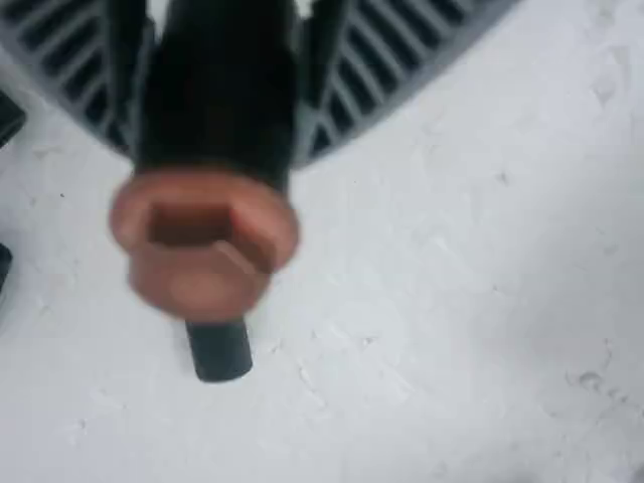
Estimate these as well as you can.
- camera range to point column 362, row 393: 10 inches
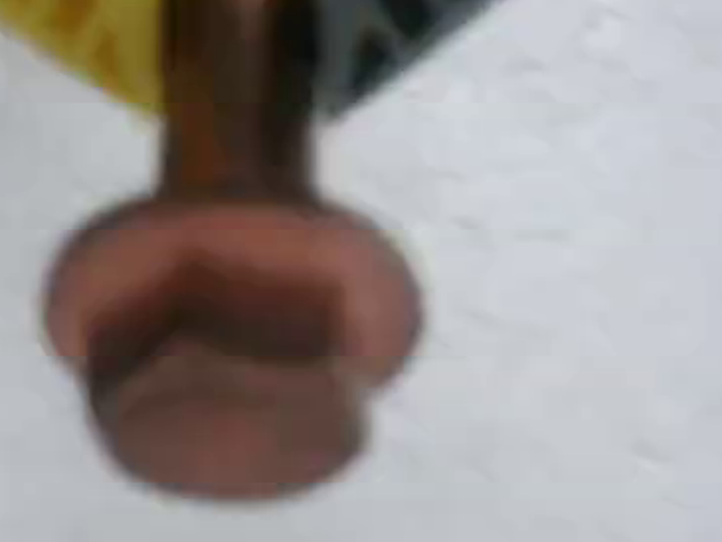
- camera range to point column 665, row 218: 11 inches
